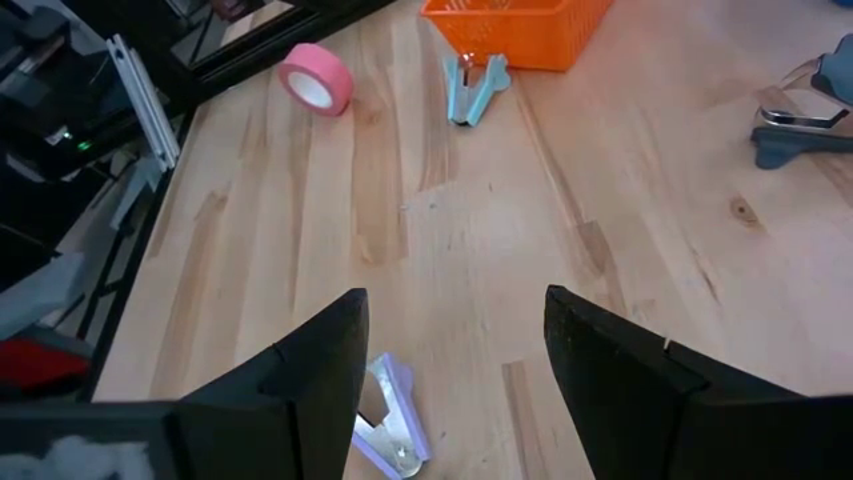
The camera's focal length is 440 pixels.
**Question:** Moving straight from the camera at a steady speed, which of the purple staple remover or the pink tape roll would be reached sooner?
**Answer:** the purple staple remover

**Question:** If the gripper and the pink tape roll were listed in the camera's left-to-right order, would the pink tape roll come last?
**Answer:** no

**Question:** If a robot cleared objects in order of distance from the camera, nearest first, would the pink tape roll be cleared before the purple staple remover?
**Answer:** no

